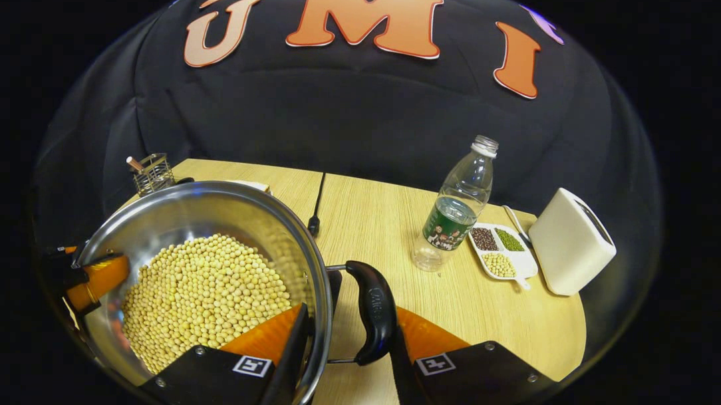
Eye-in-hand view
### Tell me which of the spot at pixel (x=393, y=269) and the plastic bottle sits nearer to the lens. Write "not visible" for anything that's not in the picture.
Closer: the plastic bottle

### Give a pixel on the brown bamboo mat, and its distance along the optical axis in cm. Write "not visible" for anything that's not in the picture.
not visible

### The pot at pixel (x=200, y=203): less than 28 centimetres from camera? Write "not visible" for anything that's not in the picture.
yes

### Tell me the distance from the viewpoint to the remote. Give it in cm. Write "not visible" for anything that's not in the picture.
not visible

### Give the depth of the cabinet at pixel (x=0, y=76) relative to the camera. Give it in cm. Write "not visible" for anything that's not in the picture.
not visible

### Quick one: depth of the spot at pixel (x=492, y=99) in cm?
The camera is 41.1 centimetres from the spot at pixel (x=492, y=99).

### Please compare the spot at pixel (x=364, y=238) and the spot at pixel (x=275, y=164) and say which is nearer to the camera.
The spot at pixel (x=364, y=238) is nearer the lens.

